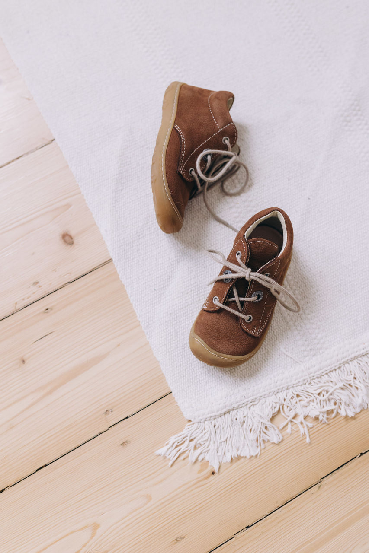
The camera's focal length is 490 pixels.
depth from camera for the untied shoelace at (248, 277)
Report lengths in cm.
About 39.3 cm.
Estimate the distance from the camera to the tan rubber sole at (158, 165). Report lengths in cm.
About 41.9 cm.
how far away is the brown leather shoe at (246, 291) from the tan rubber sole at (158, 165)
Report lengths in cm.
About 13.2 cm.
How far is the beige shoelace at (218, 174) from where the picture was taken in cm?
About 43.1 cm.
